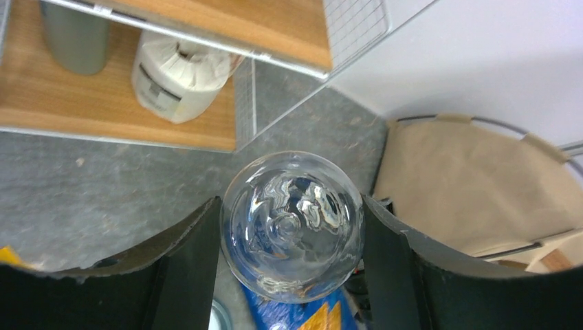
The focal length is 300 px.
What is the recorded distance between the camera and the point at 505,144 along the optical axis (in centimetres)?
54.2

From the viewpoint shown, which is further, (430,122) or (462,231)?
(430,122)

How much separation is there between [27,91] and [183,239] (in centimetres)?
39.9

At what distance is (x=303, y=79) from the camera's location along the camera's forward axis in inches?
24.93

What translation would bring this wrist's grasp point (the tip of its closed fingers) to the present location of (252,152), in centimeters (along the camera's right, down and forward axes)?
(-7.4, -4.1, 36.7)

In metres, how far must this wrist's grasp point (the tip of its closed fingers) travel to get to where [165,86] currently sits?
0.280

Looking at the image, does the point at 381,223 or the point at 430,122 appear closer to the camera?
the point at 381,223

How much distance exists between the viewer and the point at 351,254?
135mm

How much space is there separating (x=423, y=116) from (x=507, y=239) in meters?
0.328

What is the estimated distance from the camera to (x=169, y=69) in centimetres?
33.8

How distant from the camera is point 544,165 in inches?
19.50

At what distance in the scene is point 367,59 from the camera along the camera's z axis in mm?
603

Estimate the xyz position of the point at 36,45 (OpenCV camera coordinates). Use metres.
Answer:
(-0.322, -0.149, 0.364)

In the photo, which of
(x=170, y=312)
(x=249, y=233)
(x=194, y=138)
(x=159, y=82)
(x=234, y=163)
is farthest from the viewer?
(x=234, y=163)

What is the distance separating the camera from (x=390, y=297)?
93 millimetres

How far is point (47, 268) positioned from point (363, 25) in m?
0.422

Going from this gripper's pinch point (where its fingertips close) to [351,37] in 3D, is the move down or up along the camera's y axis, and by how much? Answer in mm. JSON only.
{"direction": "up", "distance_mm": 143}

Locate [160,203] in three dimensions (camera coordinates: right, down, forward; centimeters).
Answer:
(-18.9, 5.2, 41.1)

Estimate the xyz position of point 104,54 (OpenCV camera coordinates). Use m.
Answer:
(-0.243, -0.141, 0.373)

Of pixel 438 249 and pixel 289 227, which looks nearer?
pixel 438 249

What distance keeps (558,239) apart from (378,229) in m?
0.466

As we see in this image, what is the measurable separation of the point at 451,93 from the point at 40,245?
76.2 centimetres

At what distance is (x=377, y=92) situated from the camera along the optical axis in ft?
2.272

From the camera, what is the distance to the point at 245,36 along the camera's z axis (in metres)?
0.247

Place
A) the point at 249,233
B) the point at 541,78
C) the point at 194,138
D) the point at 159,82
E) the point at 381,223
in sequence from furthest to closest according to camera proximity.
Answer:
the point at 541,78, the point at 194,138, the point at 159,82, the point at 249,233, the point at 381,223

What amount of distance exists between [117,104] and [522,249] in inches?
23.50

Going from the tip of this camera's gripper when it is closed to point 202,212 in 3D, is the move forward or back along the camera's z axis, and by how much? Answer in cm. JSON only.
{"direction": "back", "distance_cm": 3.4}
